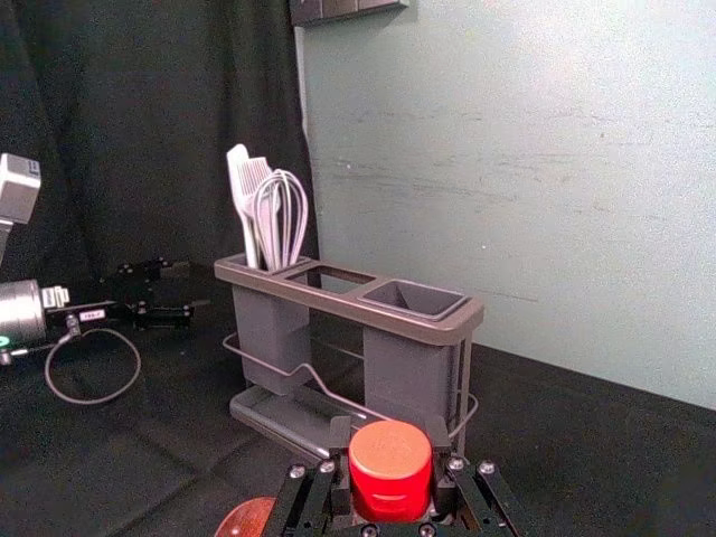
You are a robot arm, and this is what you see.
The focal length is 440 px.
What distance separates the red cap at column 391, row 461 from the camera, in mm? approx. 134 mm
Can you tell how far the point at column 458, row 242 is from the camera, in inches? approx. 34 in
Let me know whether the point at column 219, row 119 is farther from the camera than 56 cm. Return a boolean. true
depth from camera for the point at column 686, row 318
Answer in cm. approx. 68 cm
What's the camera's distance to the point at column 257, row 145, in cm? approx. 98 cm
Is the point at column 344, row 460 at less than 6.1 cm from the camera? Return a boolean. false
